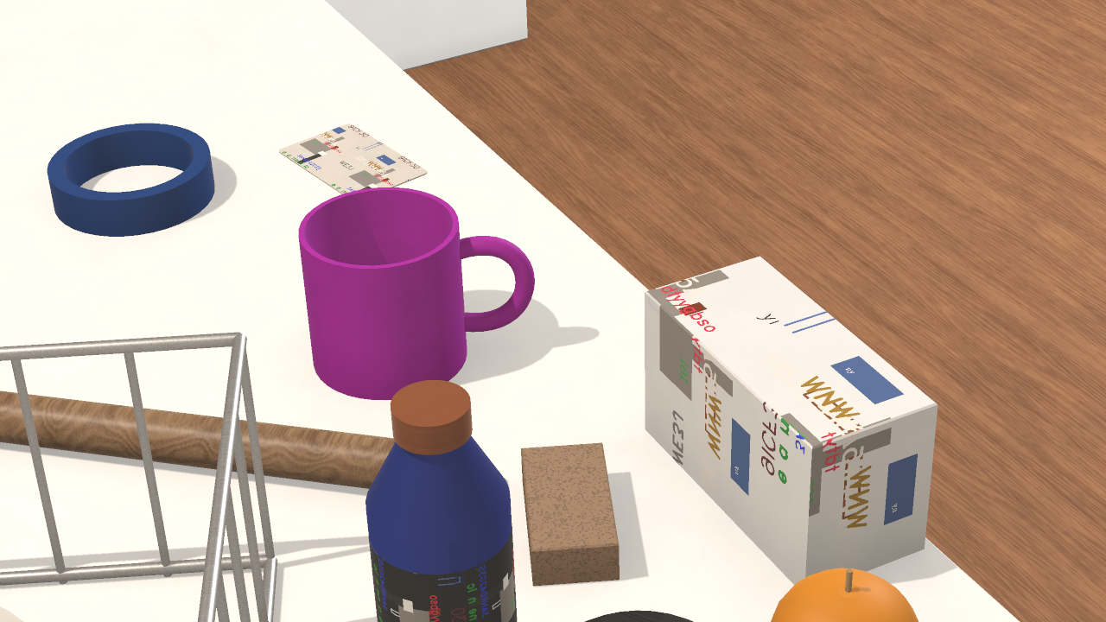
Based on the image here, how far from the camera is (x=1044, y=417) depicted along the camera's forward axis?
210.5 cm

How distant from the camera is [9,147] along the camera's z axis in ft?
4.043

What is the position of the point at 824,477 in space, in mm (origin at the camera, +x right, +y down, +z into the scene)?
(114, 70, 825)

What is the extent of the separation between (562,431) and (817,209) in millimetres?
1573

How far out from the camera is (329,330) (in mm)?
978

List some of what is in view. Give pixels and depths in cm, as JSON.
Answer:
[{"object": "card", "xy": [352, 161], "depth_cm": 120.2}, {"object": "box", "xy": [788, 420], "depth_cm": 82.9}]

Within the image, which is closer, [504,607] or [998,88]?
[504,607]

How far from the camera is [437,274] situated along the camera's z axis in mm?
966

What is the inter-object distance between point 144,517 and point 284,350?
14.6 cm

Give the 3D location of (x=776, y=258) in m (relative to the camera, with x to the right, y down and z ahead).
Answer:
(0.272, -0.064, 2.393)

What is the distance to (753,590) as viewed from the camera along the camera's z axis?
33.92 inches

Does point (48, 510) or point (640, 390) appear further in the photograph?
point (640, 390)

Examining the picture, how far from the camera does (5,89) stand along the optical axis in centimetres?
130.1

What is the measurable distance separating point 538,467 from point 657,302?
94 millimetres

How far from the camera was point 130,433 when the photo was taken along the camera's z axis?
93.8 cm

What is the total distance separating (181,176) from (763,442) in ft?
1.460

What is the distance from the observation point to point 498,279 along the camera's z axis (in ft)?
3.556

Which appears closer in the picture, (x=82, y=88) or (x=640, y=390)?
(x=640, y=390)
